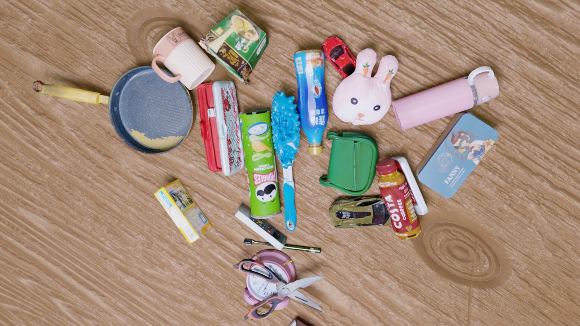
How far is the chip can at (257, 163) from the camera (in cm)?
92.0
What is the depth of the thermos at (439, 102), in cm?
83.6
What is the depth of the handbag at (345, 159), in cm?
89.9
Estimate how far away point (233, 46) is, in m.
0.807
